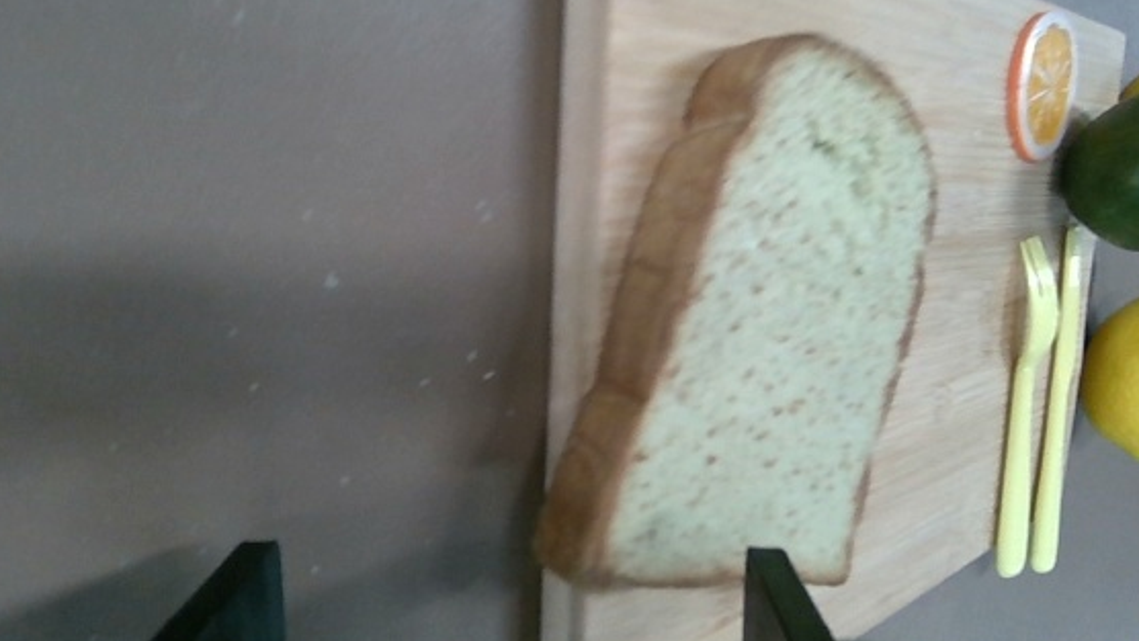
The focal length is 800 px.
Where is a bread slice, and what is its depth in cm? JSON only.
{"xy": [761, 324], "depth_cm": 19.8}
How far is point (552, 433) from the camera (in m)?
0.198
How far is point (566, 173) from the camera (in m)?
0.188
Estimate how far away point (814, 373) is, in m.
0.216
